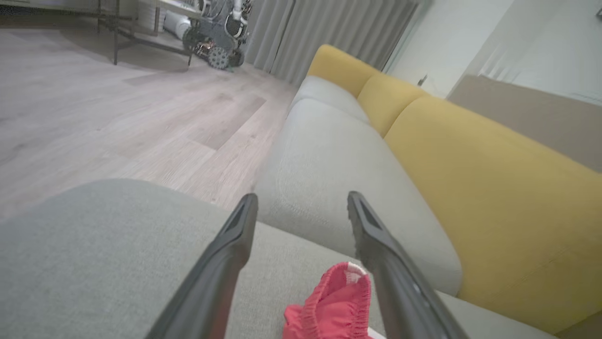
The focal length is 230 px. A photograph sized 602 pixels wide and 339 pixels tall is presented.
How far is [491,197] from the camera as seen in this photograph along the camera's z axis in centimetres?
64.8

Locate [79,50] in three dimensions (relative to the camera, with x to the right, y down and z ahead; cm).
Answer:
(-140.5, -83.1, 138.2)

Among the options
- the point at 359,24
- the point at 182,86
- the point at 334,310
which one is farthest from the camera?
the point at 359,24

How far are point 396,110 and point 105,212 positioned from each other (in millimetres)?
1561

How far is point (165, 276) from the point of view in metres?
0.231

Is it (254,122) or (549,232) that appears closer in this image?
(549,232)

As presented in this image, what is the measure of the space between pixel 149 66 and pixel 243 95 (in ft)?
2.346

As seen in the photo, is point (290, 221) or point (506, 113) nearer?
point (290, 221)

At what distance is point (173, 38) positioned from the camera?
2.523 metres

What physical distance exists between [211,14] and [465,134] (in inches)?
112.42

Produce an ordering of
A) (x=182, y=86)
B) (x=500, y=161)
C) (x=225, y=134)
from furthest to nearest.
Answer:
(x=182, y=86) > (x=225, y=134) > (x=500, y=161)

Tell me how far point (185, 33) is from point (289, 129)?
7.499 feet

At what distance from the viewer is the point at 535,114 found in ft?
3.074

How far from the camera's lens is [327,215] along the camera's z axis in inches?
20.01

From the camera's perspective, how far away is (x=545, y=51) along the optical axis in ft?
3.999

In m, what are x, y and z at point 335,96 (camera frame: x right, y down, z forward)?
(0.268, -0.647, 1.766)

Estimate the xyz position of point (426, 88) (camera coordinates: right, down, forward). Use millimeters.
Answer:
(1046, -768, 1891)

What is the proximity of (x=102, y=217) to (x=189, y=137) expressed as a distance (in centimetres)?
96.7

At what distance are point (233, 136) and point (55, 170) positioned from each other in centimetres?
79.8

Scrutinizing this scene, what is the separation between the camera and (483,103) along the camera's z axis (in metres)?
1.245

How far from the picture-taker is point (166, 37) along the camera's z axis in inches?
95.98

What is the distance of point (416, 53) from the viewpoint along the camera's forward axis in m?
2.318
